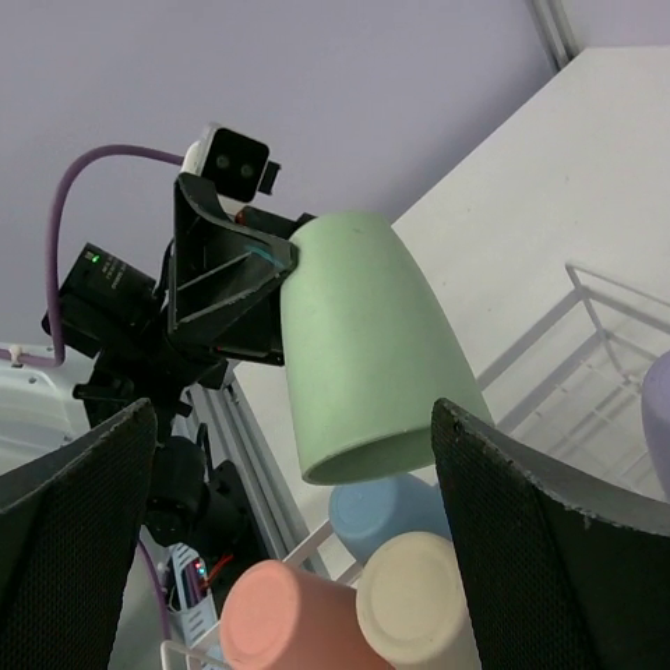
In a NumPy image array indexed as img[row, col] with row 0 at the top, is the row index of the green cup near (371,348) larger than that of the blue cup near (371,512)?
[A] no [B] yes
[A] no
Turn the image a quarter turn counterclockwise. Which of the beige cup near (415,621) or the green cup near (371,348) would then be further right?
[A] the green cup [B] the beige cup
[B] the beige cup
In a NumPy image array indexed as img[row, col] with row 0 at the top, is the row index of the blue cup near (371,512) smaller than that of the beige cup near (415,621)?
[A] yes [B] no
[A] yes
